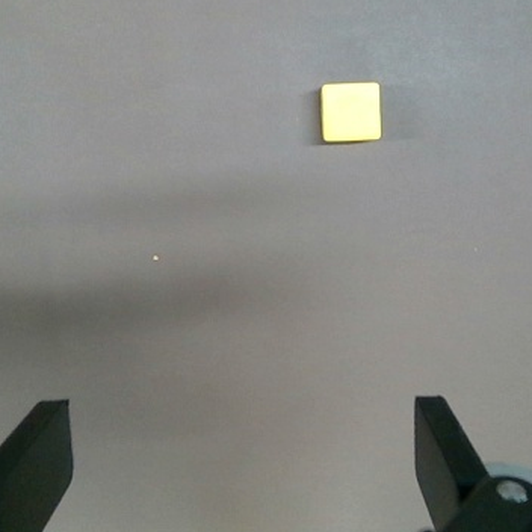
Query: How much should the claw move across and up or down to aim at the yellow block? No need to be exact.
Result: Right by 7 cm, up by 10 cm
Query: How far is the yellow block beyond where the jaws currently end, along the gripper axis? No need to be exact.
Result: ~35 cm
